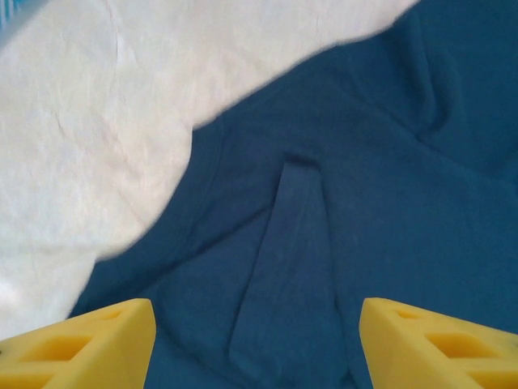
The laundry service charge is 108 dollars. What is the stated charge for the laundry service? The stated charge for the laundry service is 108 dollars.
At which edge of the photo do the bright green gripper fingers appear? The gripper fingers appear at the bottom edge, but they are yellow rather than green.
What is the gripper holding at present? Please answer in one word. Nothing
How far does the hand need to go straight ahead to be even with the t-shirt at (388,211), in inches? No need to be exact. 6 in
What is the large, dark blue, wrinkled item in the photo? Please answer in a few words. A piece of fabric
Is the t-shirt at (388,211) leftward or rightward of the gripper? right
